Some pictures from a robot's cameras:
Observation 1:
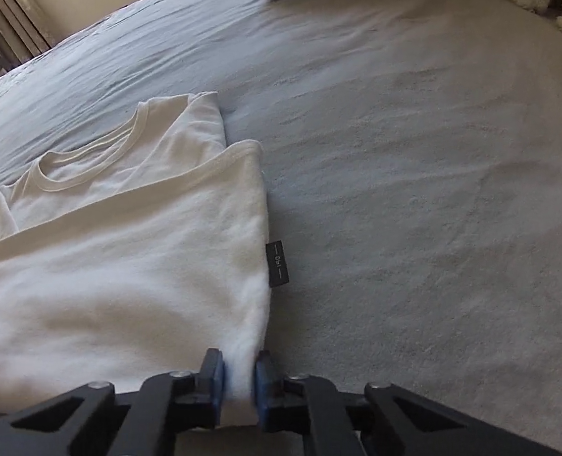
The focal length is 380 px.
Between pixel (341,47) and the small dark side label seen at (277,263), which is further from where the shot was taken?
That's pixel (341,47).
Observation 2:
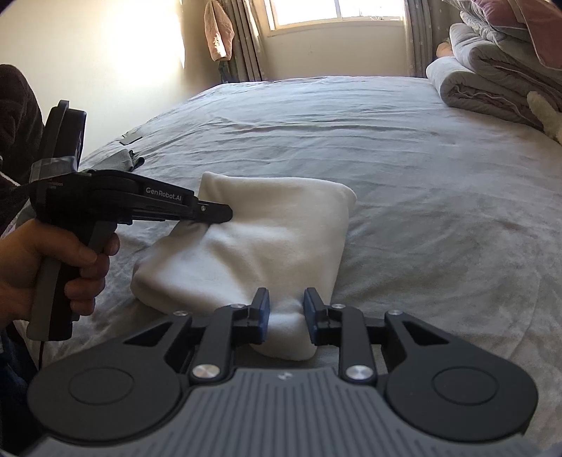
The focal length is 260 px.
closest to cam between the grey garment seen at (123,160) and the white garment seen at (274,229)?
I'd say the white garment.
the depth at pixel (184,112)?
About 1.099 metres.
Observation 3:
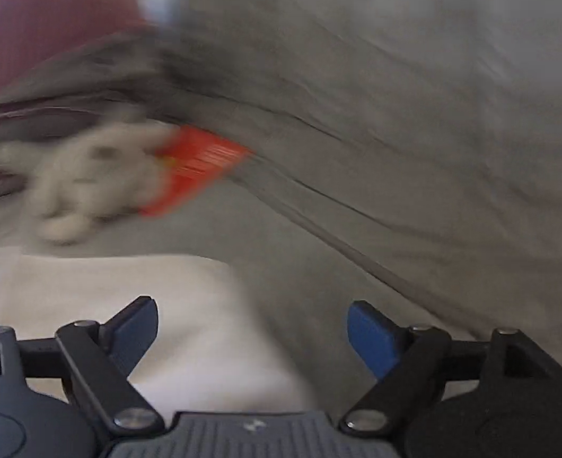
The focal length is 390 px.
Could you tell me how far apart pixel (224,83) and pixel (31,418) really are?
I'd say 0.696 metres.
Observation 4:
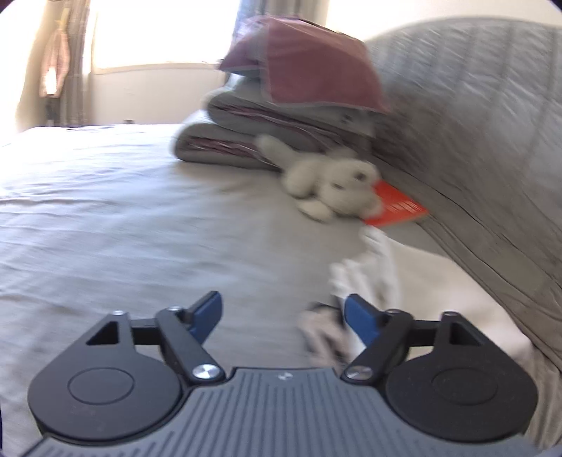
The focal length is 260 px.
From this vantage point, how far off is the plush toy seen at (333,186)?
I'd estimate 0.532 metres.
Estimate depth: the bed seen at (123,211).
It's about 0.434 metres away.
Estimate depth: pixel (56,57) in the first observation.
It's roughly 0.985 metres from the lens.
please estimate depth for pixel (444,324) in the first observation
Maybe 0.151 metres.
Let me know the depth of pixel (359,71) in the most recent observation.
Maybe 0.533 metres.
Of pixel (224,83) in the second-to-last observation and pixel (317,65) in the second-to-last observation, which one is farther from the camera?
Pixel (224,83) in the second-to-last observation is the more distant one.
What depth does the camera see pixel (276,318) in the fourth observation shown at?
That's 0.281 metres.
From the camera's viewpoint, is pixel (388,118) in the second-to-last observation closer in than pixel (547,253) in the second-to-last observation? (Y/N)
N
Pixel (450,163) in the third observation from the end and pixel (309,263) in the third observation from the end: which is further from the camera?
That would be pixel (450,163) in the third observation from the end.
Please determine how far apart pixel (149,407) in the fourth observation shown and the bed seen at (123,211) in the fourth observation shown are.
Looks like 0.487 metres.
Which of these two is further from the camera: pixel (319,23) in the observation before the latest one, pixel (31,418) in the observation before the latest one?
My answer is pixel (319,23) in the observation before the latest one.
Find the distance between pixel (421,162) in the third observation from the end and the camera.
Roughly 0.349 metres from the viewpoint.
